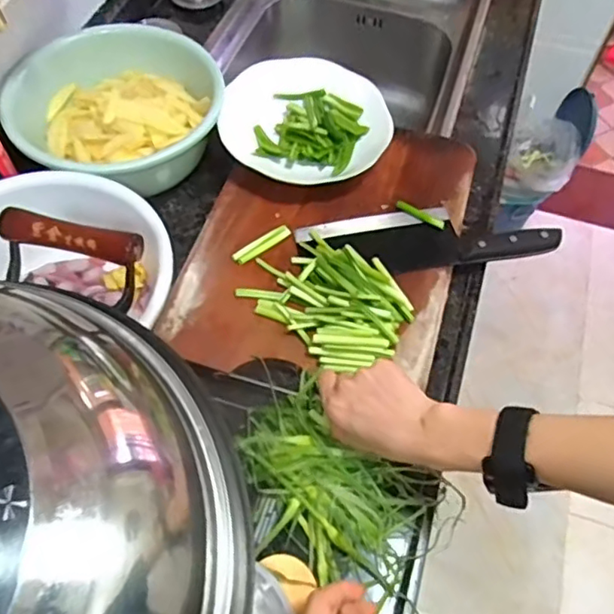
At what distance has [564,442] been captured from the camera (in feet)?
1.296

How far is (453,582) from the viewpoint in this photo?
1168mm

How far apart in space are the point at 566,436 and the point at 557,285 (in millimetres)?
1317

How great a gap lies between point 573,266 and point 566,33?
613 millimetres

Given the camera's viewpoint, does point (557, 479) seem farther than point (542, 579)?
No

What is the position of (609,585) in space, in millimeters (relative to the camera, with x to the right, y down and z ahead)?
(600, 554, 1163)

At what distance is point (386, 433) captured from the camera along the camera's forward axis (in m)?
0.465

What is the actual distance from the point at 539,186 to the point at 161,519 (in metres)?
1.299

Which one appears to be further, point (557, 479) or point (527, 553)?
point (527, 553)

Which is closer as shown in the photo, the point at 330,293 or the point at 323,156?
the point at 330,293

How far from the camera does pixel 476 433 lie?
432mm

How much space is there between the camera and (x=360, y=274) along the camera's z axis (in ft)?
1.980

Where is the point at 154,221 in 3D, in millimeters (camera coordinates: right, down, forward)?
(-150, -84, 575)

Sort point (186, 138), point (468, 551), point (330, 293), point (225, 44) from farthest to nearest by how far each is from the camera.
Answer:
point (468, 551), point (225, 44), point (186, 138), point (330, 293)

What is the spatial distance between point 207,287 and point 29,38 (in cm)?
41.4

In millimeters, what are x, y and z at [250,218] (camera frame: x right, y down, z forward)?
(-64, -100, 664)

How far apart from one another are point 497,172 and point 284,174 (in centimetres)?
28.1

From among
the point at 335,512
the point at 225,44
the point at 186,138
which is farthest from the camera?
the point at 225,44

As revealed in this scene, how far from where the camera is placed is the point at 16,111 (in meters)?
0.654

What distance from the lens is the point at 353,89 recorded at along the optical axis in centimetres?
74.0

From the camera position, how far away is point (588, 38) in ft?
4.422

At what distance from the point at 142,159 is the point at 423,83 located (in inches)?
22.70

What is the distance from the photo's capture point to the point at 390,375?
0.484 metres
